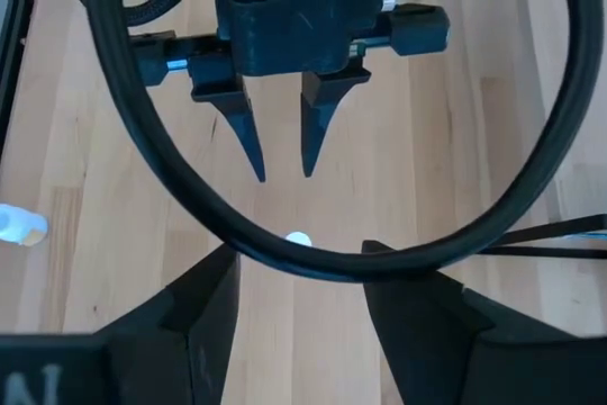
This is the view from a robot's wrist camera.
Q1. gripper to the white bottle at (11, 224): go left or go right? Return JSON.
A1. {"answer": "left"}

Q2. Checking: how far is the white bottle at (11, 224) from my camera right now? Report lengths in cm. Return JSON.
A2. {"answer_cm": 33.3}

